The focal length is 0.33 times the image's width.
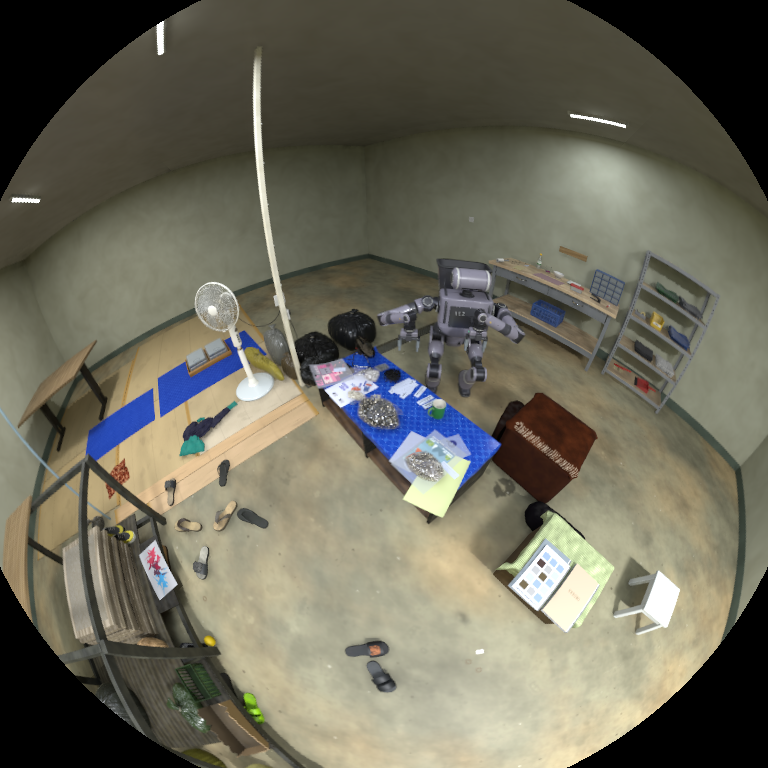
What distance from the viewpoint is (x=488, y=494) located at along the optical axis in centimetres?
144.6

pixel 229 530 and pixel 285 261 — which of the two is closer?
pixel 229 530

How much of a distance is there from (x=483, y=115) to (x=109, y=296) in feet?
21.216

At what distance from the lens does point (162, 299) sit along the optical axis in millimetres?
3314

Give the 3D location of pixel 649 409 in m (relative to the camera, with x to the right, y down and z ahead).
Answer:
(3.134, 0.301, 1.847)

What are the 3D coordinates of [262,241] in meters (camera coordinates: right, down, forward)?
(-2.365, -2.774, 4.070)

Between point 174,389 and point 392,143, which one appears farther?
point 392,143

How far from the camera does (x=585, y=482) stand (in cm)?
139.6

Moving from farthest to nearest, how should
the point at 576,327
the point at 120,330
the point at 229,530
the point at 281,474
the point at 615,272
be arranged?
the point at 120,330 → the point at 576,327 → the point at 615,272 → the point at 281,474 → the point at 229,530

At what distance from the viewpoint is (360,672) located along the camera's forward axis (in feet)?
2.194

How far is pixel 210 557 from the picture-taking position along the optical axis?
1.072m

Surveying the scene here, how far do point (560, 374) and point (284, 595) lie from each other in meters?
3.077

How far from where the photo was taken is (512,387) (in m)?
2.201

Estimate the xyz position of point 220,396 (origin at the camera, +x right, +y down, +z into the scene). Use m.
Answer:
(-1.604, 0.123, 2.163)

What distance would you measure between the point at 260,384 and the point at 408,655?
2.362 m

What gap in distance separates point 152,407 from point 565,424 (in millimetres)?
3768

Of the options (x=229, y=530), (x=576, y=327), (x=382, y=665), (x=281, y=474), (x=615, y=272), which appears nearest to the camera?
(x=382, y=665)

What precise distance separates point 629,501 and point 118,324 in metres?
7.340

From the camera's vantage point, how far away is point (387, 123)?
2.453m

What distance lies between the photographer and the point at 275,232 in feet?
13.538

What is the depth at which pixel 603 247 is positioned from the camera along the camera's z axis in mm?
1951

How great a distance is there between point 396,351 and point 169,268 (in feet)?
14.360

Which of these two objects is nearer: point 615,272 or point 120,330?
point 615,272
